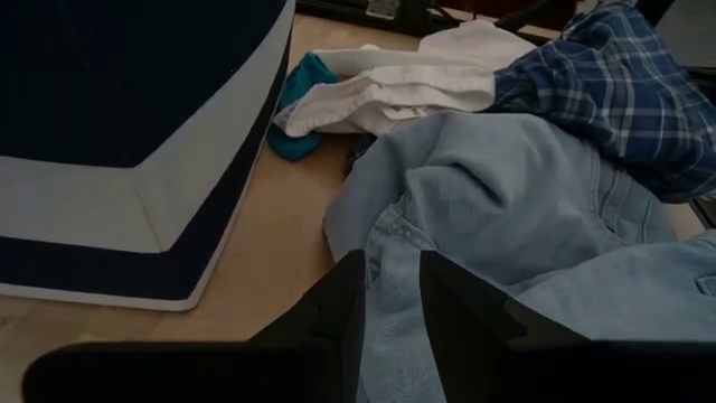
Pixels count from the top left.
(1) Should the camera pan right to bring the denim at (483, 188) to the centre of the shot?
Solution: yes
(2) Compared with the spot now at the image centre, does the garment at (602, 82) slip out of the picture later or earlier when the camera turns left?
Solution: earlier
